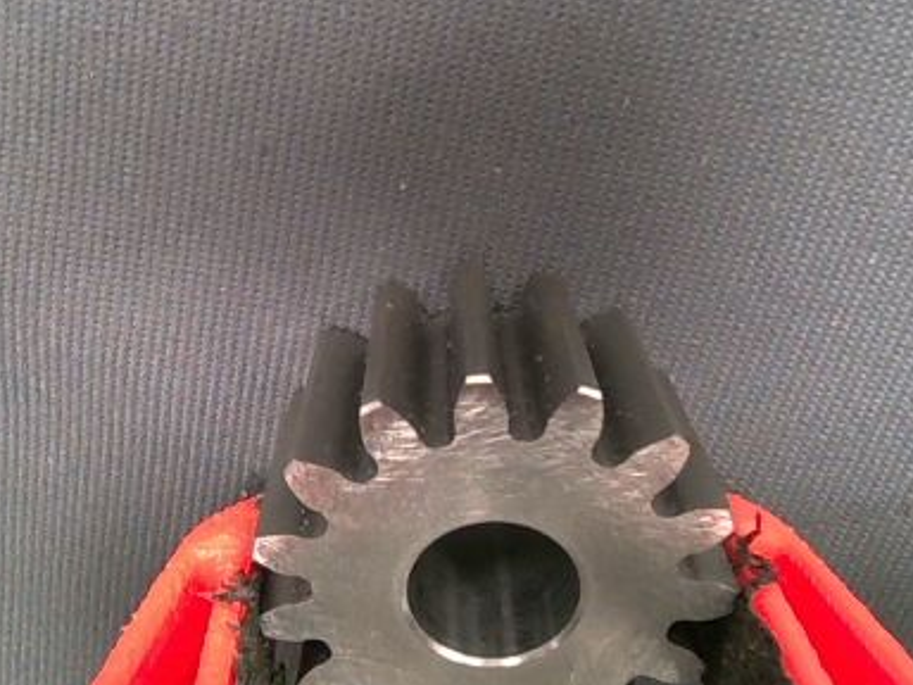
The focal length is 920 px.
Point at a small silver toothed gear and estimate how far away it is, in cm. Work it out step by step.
Pixel: (450, 424)
Edge pixels: (264, 523), (725, 509)
Span in pixels = √((725 − 264)² + (523 − 509)²) = 461 px
Physical span ≈ 3.8 cm
Depth = focal length × physical span / span in pixels = 920 × 3.8 / 461 = 7.6 cm
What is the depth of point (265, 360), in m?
0.097
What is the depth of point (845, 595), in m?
0.075
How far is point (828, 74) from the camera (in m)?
0.083
